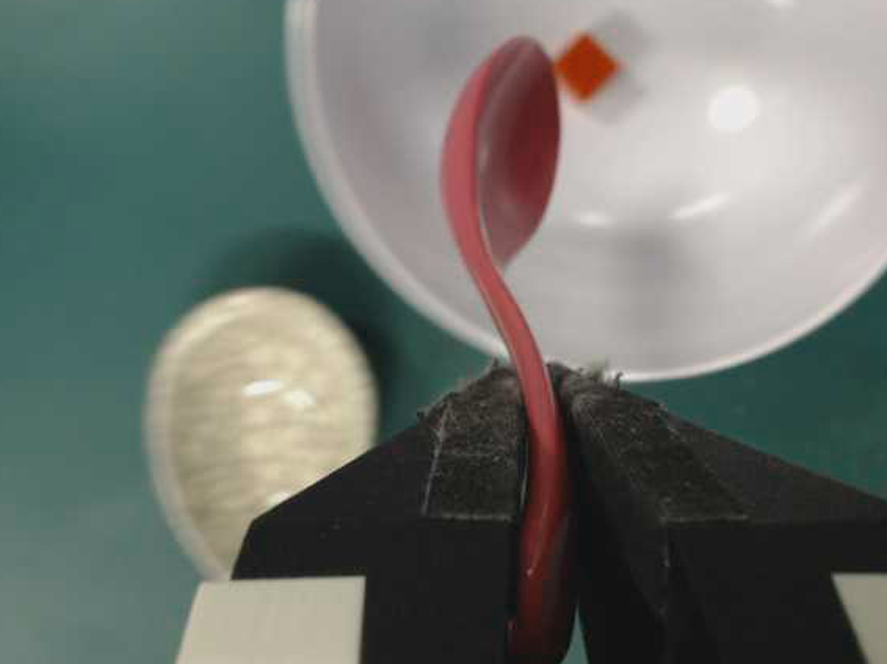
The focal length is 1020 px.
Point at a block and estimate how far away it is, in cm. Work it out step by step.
Location: (586, 64)
Endpoints: (566, 50), (603, 86)
Span in pixels = √((603 − 566)² + (86 − 50)²) = 52 px
Real span ≈ 1.4 cm
Depth = focal length × real span / span in pixels = 1020 × 1.4 / 52 = 27.5 cm
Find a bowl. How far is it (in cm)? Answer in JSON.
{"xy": [781, 234], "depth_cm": 26.3}
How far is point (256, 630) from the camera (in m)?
0.073
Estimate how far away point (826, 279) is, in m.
0.244
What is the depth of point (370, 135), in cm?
25.4
